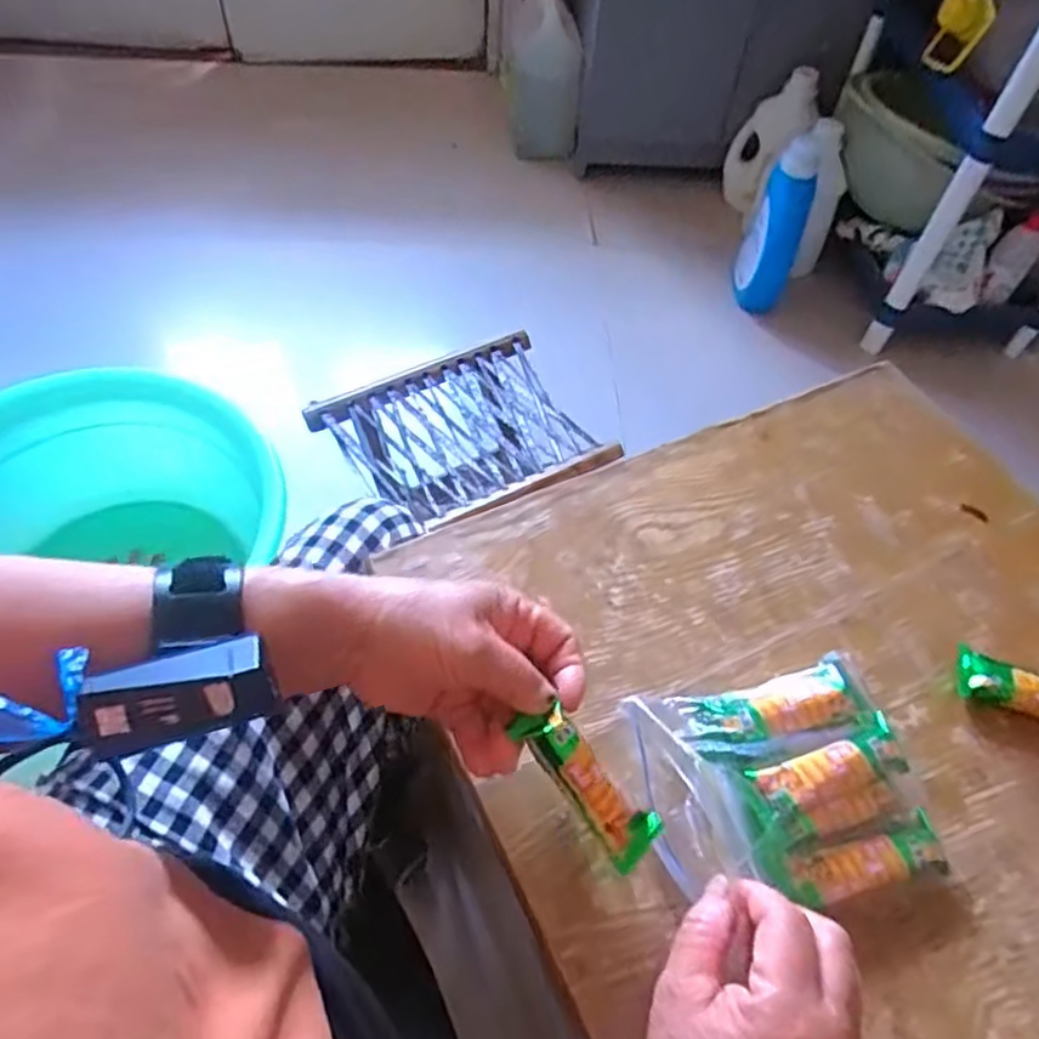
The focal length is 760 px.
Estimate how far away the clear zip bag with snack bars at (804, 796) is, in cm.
38.8
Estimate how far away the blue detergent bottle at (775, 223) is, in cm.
132.4
